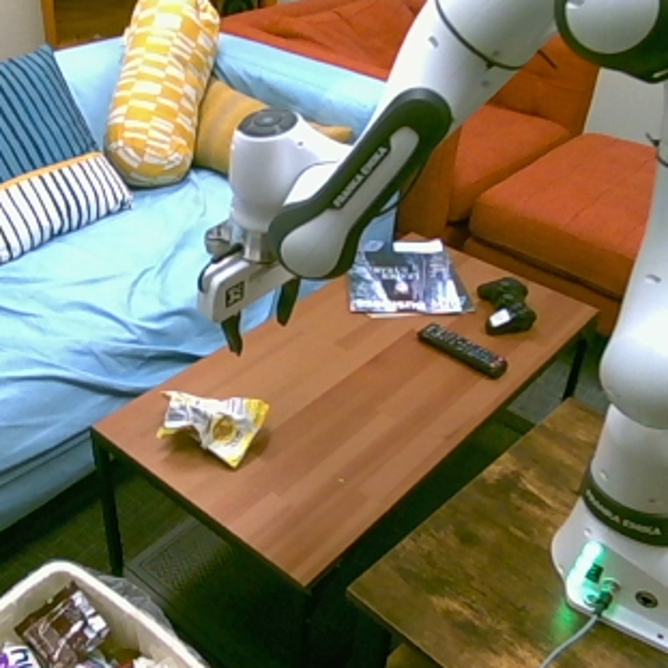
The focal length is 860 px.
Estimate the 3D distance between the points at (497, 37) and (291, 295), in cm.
50.7
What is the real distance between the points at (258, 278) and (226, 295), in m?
0.055
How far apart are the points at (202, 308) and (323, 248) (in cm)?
23.5
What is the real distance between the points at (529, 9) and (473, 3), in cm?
4.8
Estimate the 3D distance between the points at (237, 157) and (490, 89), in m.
0.295
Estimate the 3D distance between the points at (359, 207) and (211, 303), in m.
0.268
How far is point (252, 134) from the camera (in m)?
0.944
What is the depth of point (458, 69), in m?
0.782
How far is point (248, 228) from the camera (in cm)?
102.0
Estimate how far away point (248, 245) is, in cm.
103.8
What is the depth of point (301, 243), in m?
0.896
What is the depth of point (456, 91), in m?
0.791
